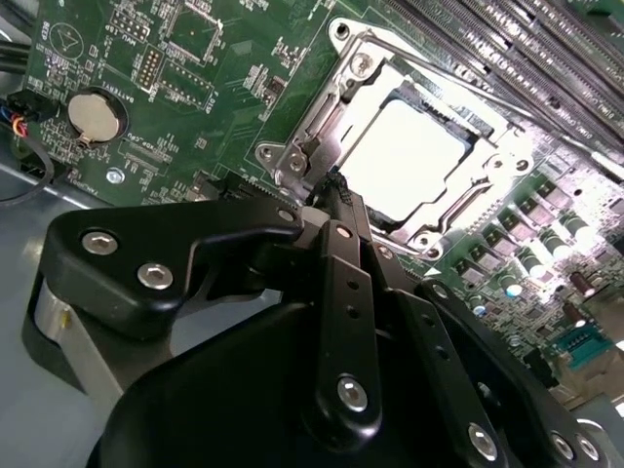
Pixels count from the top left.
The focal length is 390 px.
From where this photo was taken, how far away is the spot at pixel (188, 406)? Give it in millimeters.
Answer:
58 millimeters.
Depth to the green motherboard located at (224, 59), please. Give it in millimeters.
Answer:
147 millimeters.
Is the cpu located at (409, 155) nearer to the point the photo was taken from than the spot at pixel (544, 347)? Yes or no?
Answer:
Yes.
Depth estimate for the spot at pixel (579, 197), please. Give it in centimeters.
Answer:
17.3 centimeters.
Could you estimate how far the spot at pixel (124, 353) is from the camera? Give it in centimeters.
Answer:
6.8 centimeters.
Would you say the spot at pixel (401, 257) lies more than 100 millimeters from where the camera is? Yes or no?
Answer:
Yes.
